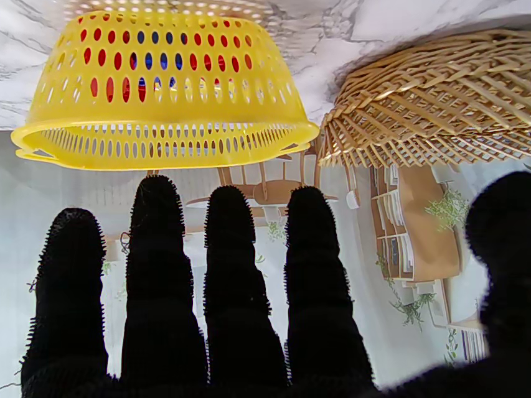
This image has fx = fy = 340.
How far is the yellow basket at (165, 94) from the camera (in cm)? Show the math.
Real span ~ 12.8 cm
Edges: (35, 90), (296, 90)
Span in pixels = 296 - 35 = 261 px
Depth = focal length * real span / span in pixels = 340 * 12.8 / 261 = 16.7 cm
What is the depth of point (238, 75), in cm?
16.7
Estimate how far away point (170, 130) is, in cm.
29.7
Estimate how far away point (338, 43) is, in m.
0.238
